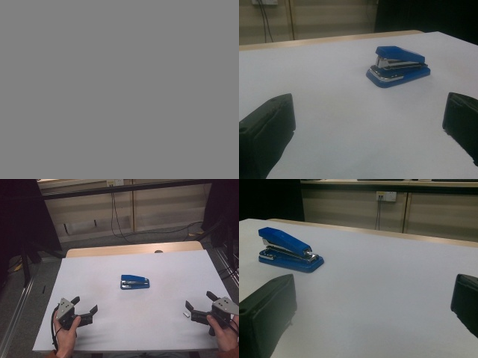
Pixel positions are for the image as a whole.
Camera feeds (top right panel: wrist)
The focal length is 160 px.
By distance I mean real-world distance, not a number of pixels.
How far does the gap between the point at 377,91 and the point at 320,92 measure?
94 millimetres

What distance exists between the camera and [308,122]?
0.663 ft

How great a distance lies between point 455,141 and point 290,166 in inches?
7.63

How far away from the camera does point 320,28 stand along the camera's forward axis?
152.8 cm

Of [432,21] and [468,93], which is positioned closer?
[468,93]

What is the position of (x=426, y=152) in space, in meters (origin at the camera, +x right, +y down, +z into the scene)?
(0.078, 0.072, 0.188)

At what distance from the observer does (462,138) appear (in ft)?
0.253

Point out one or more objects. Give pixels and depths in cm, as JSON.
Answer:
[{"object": "stapler", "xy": [397, 66], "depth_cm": 30.1}]

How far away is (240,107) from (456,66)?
0.440 meters

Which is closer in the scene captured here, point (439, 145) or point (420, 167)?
point (420, 167)

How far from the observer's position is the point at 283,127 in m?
0.074

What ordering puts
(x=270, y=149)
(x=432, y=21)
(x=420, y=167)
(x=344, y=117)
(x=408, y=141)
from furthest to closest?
(x=432, y=21) → (x=344, y=117) → (x=408, y=141) → (x=420, y=167) → (x=270, y=149)

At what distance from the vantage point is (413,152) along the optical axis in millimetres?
185

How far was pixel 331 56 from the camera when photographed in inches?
14.23

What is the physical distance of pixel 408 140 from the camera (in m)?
0.198

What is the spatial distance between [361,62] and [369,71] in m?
0.061

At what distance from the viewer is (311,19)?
143.9cm

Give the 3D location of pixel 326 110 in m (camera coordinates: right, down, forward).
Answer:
(-0.044, 0.029, 0.223)
